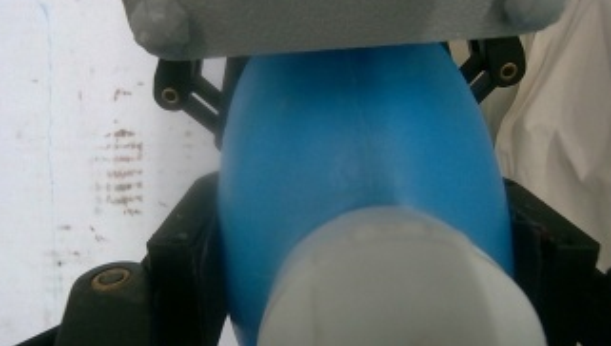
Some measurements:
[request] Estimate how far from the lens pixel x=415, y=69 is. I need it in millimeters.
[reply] 79 mm
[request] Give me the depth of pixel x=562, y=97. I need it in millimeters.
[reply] 409 mm
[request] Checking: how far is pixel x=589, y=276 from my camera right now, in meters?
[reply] 0.071 m
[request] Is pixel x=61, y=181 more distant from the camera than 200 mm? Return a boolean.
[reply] true
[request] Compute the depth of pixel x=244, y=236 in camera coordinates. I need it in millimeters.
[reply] 77 mm
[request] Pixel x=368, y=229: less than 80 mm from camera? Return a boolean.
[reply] true
